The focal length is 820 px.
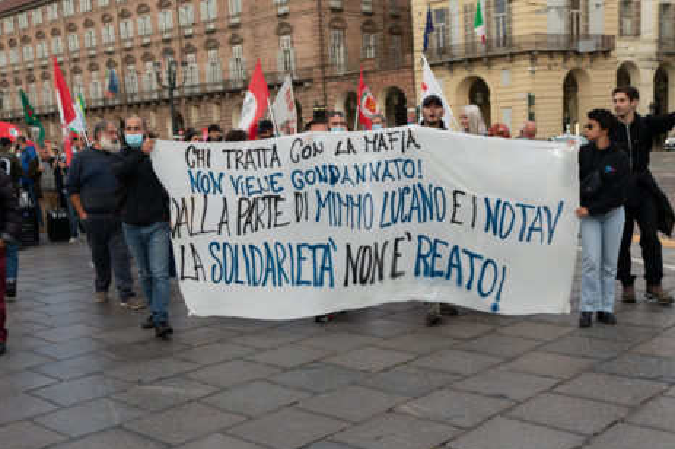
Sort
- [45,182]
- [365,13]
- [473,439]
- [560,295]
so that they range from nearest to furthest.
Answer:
1. [473,439]
2. [560,295]
3. [45,182]
4. [365,13]

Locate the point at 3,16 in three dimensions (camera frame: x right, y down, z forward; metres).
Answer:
(-28.87, -17.91, 72.04)

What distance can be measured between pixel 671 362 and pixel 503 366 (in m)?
0.97

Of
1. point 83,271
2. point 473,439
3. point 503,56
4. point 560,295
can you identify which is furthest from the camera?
point 503,56

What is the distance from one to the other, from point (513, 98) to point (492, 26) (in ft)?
13.1

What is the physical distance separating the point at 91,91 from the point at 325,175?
61621 millimetres

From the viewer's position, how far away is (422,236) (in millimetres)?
6166

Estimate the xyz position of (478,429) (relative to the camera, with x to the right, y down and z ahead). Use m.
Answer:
(0.67, 0.97, 3.81)

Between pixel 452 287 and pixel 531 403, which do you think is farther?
pixel 452 287

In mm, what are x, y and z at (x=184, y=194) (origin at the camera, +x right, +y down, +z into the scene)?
(-1207, -233, 6490)

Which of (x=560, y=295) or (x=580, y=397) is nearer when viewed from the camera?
(x=580, y=397)

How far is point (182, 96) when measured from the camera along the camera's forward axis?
56.8 metres

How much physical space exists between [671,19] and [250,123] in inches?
1661

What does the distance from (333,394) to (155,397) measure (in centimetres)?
101

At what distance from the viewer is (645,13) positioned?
45.0 meters

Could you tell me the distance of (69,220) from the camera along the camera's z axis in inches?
518

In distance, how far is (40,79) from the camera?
6876 centimetres

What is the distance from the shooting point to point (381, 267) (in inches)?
243

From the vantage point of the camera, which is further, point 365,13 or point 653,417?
point 365,13

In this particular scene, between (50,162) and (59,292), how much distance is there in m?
7.44

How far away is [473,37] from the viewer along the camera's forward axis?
42536 millimetres

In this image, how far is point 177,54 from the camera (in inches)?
2242

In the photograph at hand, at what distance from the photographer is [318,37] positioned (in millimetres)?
47754
